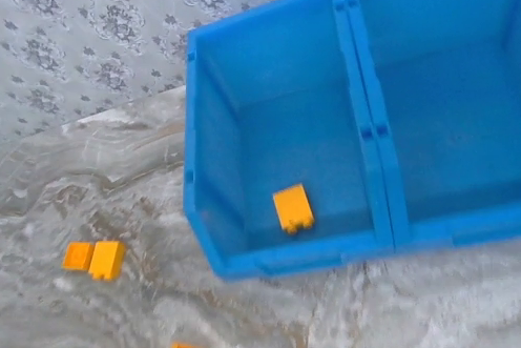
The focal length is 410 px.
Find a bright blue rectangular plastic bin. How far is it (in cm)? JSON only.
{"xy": [277, 115], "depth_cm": 46.7}
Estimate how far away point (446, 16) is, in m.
0.39
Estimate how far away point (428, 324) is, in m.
0.34
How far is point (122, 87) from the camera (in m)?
0.57
